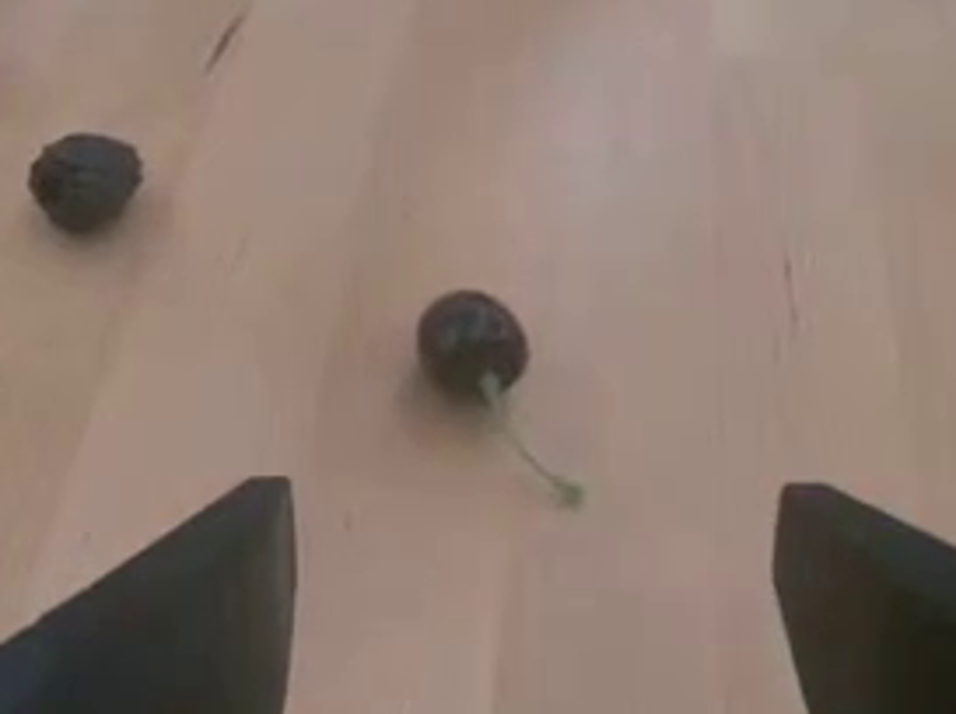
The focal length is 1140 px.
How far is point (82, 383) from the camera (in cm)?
25.3
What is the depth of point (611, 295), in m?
0.29
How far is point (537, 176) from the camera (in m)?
0.31
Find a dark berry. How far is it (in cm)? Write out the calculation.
Location: (89, 166)
Opposite edges: (48, 216), (122, 141)
Apparent span = √((122 - 48)² + (216 - 141)²) = 105 px
Real span ≈ 2.5 cm
Distance from the camera = focal length · real span / apparent span = 1140 · 2.5 / 105 = 27.1 cm
